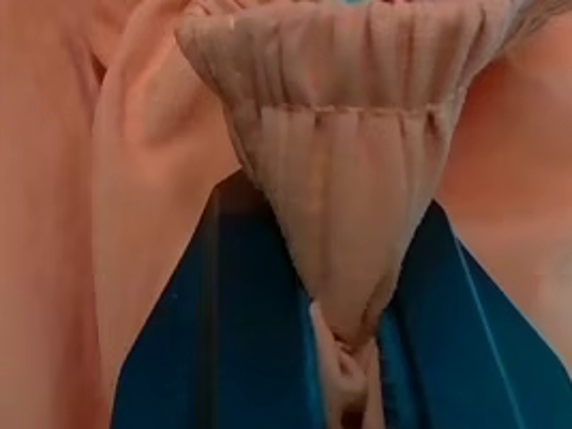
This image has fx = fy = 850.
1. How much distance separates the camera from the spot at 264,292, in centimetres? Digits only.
6.6
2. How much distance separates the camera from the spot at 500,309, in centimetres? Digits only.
6.8
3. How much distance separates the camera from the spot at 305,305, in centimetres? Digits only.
6.7
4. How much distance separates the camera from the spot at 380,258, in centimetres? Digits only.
6.8
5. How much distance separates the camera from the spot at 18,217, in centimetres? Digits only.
11.9
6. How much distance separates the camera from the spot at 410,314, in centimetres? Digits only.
6.6
